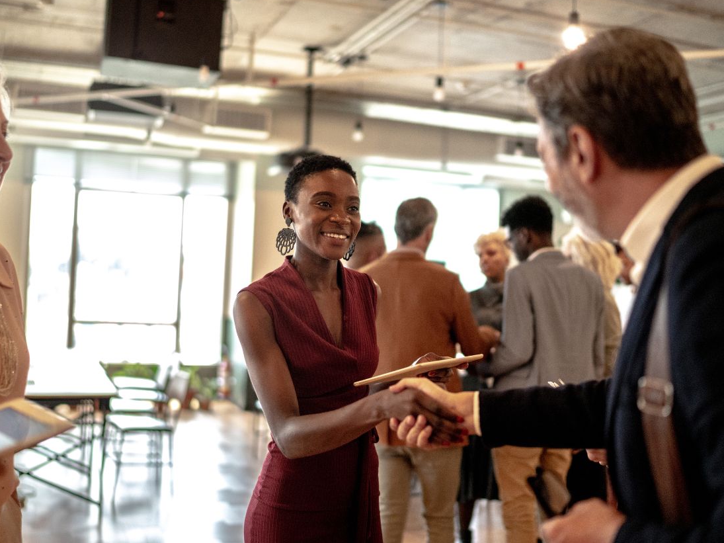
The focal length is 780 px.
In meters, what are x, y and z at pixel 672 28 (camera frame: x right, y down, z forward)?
(3.03, -2.38, 7.57)

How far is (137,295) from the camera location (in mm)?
11410

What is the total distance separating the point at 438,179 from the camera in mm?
12463

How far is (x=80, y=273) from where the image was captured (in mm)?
11131

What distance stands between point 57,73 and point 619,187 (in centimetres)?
938

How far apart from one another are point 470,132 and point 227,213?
3897mm

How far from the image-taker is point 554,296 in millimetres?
3574

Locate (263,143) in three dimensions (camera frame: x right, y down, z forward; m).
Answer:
(-1.32, -1.72, 10.49)

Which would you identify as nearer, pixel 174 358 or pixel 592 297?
pixel 592 297

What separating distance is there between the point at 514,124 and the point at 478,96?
44.2 inches

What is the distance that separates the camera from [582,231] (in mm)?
1276

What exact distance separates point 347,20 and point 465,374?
13.5 ft

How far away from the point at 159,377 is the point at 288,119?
4134 mm

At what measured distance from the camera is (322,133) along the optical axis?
10.8 metres

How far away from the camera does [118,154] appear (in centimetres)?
1101

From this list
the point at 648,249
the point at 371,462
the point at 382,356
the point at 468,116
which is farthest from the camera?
the point at 468,116

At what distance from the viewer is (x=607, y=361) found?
13.1 ft

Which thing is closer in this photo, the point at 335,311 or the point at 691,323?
the point at 691,323

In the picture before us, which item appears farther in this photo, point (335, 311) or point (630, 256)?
point (335, 311)

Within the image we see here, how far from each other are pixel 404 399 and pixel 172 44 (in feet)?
15.4

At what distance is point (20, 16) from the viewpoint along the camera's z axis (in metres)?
7.80

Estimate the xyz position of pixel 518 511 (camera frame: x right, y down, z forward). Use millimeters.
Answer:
(702, 1079, 3503)

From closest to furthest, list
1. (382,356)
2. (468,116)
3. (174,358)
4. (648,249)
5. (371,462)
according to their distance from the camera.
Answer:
(648,249)
(371,462)
(382,356)
(174,358)
(468,116)
